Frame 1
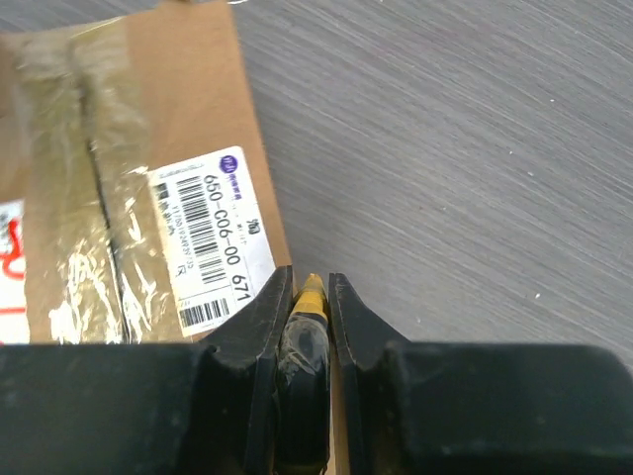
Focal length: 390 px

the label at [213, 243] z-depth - 0.168 m.
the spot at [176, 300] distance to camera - 0.164 m.
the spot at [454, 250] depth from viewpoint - 0.276 m.
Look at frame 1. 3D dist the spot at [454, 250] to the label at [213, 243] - 0.179 m.
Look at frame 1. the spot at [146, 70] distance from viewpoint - 0.173 m.
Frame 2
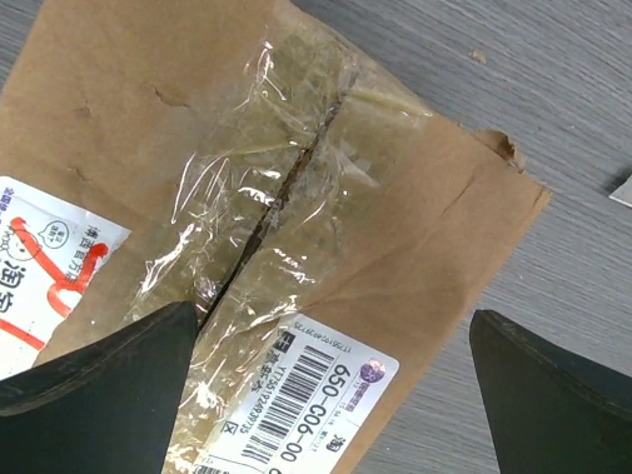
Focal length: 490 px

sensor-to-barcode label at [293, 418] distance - 0.164 m.
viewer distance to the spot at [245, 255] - 0.147 m.
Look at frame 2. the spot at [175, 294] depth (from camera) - 0.149 m.
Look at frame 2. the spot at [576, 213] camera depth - 0.257 m.
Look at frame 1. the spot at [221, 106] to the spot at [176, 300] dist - 0.088 m.
